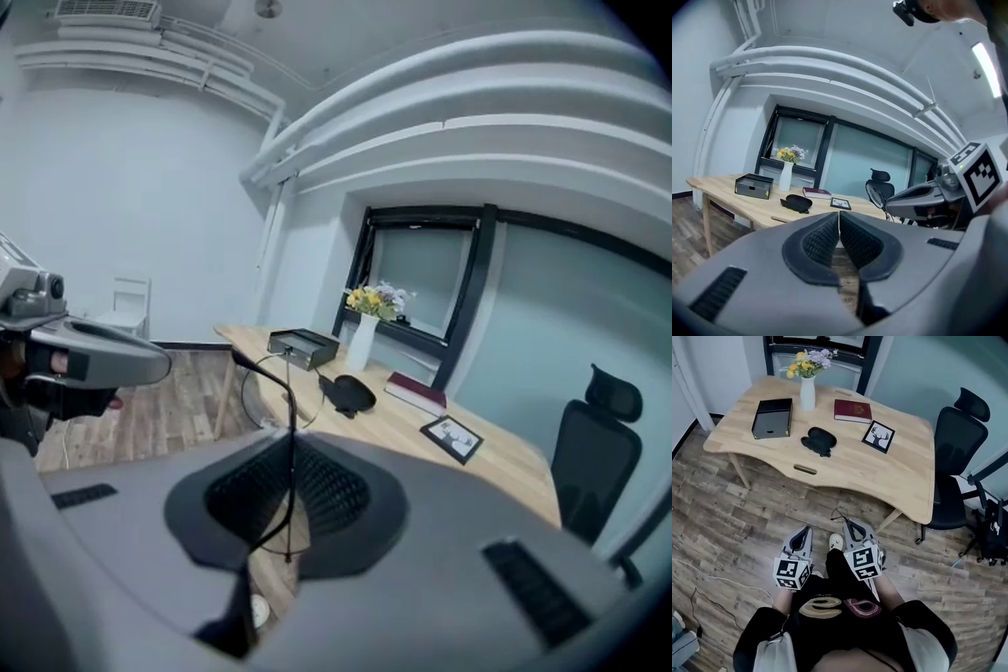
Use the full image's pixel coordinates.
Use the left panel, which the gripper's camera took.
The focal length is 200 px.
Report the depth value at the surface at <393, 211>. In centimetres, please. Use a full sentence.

The distance between the lens and the surface at <393, 211> is 135.5 centimetres.

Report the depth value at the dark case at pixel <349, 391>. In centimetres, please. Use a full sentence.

The distance between the lens and the dark case at pixel <349, 391> is 59.6 centimetres.

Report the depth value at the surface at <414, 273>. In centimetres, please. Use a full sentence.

The distance between the lens and the surface at <414, 273> is 140.6 centimetres.

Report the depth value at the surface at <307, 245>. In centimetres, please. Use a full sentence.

The distance between the lens and the surface at <307, 245> is 158.1 centimetres.

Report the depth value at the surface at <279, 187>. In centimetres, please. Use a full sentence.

The distance between the lens and the surface at <279, 187> is 156.8 centimetres.

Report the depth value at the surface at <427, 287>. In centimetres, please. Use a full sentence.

The distance between the lens and the surface at <427, 287> is 135.1 centimetres.

